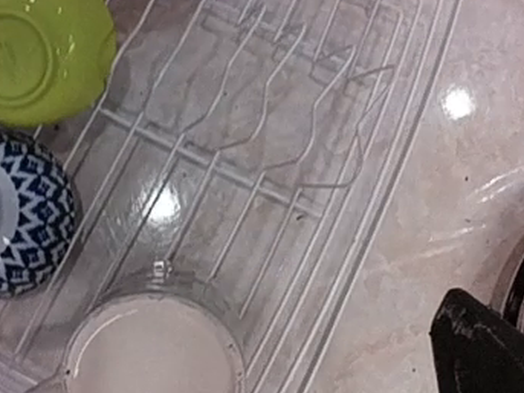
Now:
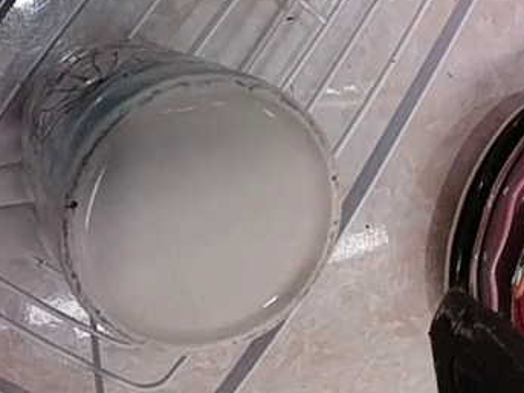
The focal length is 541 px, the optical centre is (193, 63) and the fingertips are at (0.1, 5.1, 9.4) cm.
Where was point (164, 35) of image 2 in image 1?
[198, 253]
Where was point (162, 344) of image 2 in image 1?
out of view
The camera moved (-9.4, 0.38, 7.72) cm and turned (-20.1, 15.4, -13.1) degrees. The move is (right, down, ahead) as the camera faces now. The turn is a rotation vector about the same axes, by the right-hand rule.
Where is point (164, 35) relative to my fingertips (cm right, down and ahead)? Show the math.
Match in image 1: (198, 253)
Lens distortion: small
With the camera's turn undone = (198, 253) rotated by (20.1, -15.4, 13.1) degrees = (31, 40)
Disparity in x = 31 − 164 = -133 px
Pixels from centre = 31 − 193 = -162 px
Depth = (focal length × move right − pixels from centre × move ahead) / disparity = (541 × (-9.4) − (-162) × 7.72) / (-133) = (-5085.4 − (-1250.64)) / (-133) = -3834.76 / (-133) = 28.8 cm
Right of the camera = (x − centre x) × depth / focal length = (164 − 193) × 28.8 / 541 = -1.5 cm
Down from the camera = (y − centre y) × depth / focal length = (35 − 63) × 28.8 / 541 = -1.5 cm
Offset = (right, down, depth) − fingertips = (-1.5, -1.5, 28.8) − (0.1, 5.1, 9.4) = (-1.6, -6.6, 19.4) cm
Would closing now pinch that exact spot? no
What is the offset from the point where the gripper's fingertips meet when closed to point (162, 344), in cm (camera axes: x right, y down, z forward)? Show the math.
Match in image 1: out of view, so can't triangulate
Estimated depth ≈ 12.6 cm
Right of the camera ≈ -0.8 cm
Down from the camera ≈ 7.2 cm
Offset = (right, down, depth) − fingertips = (-0.8, 7.2, 12.6) − (0.1, 5.1, 9.4) = (-0.9, 2.1, 3.2) cm
Would closing now pinch that exact spot? no
